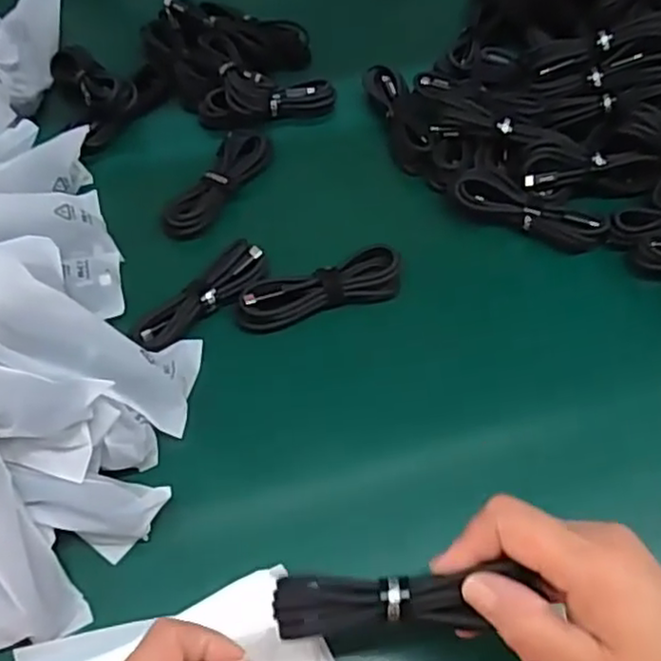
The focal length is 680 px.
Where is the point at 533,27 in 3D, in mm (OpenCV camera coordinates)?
(180, -270, 600)

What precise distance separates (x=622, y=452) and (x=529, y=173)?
0.208 metres

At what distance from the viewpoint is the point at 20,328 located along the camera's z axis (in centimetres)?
38.4

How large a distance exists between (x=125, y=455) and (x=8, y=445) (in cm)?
6.0

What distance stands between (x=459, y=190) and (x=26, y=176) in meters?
0.308

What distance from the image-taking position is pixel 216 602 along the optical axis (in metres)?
0.349

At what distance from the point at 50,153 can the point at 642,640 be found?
454mm

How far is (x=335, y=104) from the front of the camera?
0.578 meters

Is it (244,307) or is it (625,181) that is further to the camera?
(625,181)

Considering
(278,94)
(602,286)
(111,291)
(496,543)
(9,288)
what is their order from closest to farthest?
(496,543) < (9,288) < (111,291) < (602,286) < (278,94)

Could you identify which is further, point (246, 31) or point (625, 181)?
point (246, 31)

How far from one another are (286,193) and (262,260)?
3.48 inches

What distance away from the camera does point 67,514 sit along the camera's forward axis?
14.08 inches

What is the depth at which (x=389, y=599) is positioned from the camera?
28.1 cm

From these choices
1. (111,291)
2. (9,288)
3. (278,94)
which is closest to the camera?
(9,288)

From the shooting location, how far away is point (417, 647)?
349mm

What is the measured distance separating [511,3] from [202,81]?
286mm

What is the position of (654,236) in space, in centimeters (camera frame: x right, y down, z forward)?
(22.8, -6.6, 47.5)

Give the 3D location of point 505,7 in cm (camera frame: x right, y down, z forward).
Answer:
(15.9, -29.3, 61.1)

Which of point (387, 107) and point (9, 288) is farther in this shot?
point (387, 107)

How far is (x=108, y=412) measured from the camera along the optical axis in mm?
365

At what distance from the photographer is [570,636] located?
0.834 feet

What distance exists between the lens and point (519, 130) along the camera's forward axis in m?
0.510
